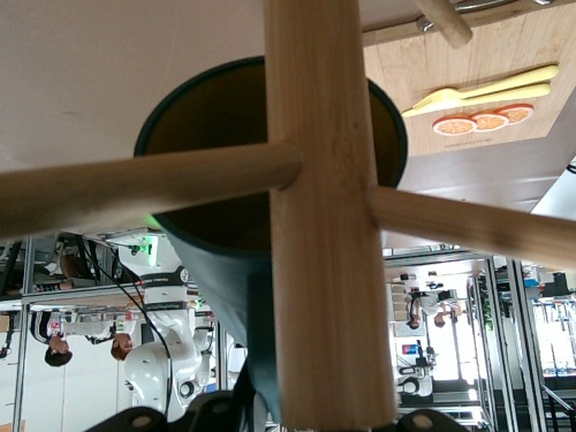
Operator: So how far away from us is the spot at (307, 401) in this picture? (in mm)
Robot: 83
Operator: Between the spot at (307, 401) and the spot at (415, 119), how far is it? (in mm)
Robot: 547
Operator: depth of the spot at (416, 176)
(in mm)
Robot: 870
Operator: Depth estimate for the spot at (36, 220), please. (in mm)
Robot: 64
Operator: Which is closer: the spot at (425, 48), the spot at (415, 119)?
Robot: spot at (425, 48)
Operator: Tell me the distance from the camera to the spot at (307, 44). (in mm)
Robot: 96
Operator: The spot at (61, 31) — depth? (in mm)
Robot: 415
